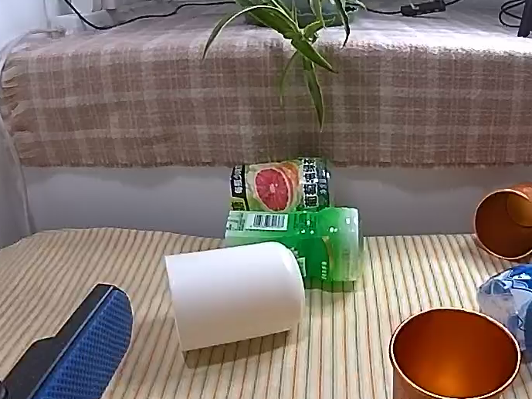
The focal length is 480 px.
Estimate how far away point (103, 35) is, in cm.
52.5
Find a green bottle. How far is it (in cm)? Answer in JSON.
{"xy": [315, 241], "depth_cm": 38.9}
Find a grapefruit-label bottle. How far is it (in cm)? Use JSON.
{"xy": [280, 185], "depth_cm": 44.9}
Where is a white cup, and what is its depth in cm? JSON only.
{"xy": [238, 293], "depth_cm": 31.7}
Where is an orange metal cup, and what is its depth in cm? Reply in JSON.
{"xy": [450, 384], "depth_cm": 27.1}
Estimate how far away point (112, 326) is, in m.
0.092
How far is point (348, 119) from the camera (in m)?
0.489
